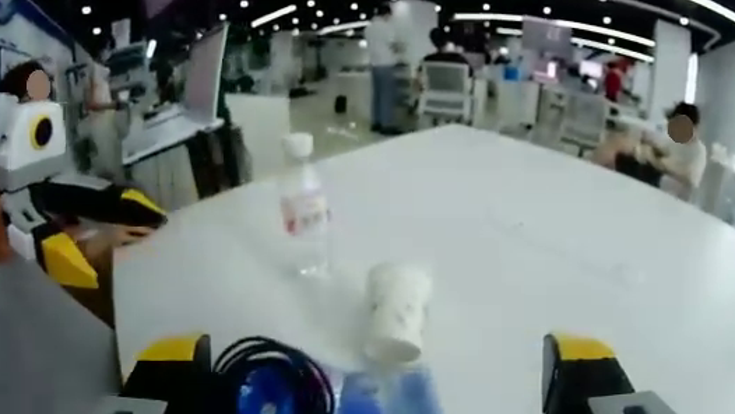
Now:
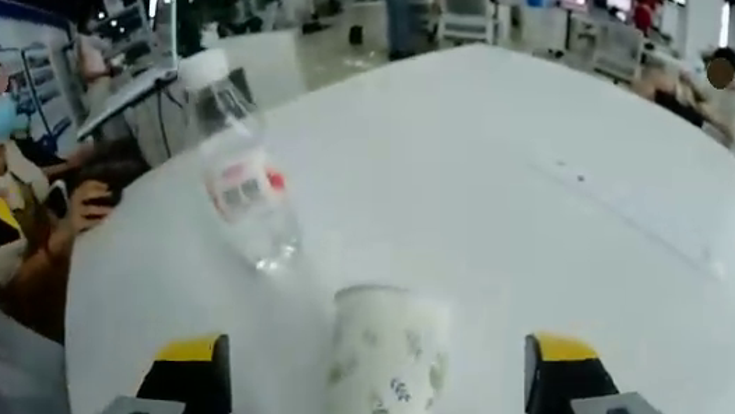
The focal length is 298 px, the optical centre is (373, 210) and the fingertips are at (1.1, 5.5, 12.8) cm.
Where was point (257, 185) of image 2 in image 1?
[321, 216]
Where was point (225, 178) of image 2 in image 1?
[306, 207]
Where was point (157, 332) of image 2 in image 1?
[207, 316]
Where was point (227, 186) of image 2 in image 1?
[305, 213]
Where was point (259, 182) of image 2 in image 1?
[322, 214]
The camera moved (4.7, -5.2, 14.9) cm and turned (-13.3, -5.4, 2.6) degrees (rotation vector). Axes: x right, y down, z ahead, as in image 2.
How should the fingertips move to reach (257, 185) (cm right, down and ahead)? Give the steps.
Match in image 1: (321, 216)
Lens distortion: small
With the camera's turn undone = (321, 216) rotated by (13.3, 5.4, -2.6) degrees = (348, 148)
Parallax in x = 348 − 257 = 91 px
Pixels from centre = 348 − 373 = -25 px
Depth = (focal length × move right − pixels from centre × move ahead) / parallax = (298 × 4.7 − (-25) × 14.9) / 91 = (1400.6 − (-372.5)) / 91 = 1773.1 / 91 = 19.5 cm
Right of the camera ≈ -8.0 cm
Down from the camera ≈ -1.7 cm
From the fingertips = (right, down, depth) − fingertips = (-8.0, -1.7, 19.5) − (1.1, 5.5, 12.8) = (-9.1, -7.2, 6.7) cm
If I closed now, would that point be between the fingertips? no
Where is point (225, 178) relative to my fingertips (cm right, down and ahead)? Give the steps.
Match in image 1: (306, 207)
Lens distortion: too large to triangulate
Depth by eye ≈ 17.3 cm
Right of the camera ≈ -9.4 cm
Down from the camera ≈ -2.0 cm
From the fingertips = (right, down, depth) − fingertips = (-9.4, -2.0, 17.3) − (1.1, 5.5, 12.8) = (-10.5, -7.5, 4.5) cm
If I closed now, would that point be between the fingertips? no
